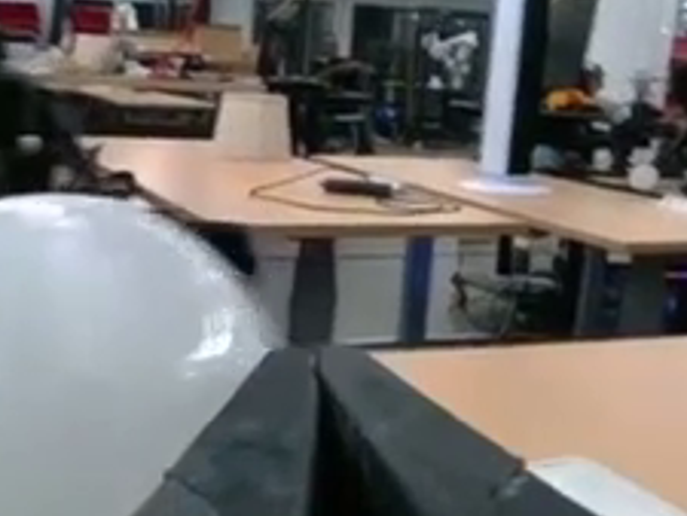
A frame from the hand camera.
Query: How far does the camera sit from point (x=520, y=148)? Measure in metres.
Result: 3.03
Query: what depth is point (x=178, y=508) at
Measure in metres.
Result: 0.07
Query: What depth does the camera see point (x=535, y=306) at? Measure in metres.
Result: 4.03
